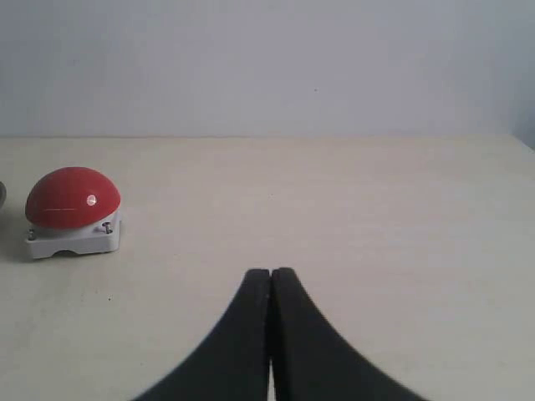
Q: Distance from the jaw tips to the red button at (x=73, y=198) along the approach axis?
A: About 0.263 meters, forward only.
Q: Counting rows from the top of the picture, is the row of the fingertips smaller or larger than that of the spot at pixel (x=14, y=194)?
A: The row number is larger for the fingertips.
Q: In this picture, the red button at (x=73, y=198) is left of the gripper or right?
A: It's left for the red button at (x=73, y=198).
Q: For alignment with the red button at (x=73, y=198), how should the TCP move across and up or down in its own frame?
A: The gripper should go 0.181 meters left and 0.075 meters down.
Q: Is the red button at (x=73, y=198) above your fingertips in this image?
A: Yes.
